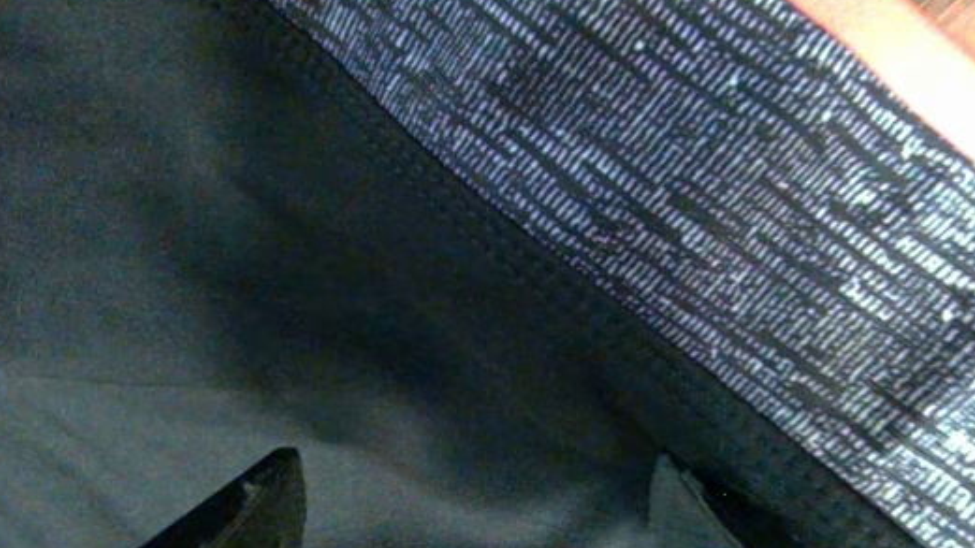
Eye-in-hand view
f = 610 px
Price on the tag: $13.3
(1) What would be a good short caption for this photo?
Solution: Gripper close above dark fabric
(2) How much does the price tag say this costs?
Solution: The tag says it costs $13.3.
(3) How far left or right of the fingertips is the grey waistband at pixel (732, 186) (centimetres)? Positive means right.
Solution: 3.4
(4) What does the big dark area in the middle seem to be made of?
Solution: It seems to be made of a smooth, soft cloth.
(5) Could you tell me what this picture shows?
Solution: It is a close-up of dark, softly creased fabric with a wide speckled grey band running diagonally along one edge, and the tips of two dark gripper fingers at the bottom.
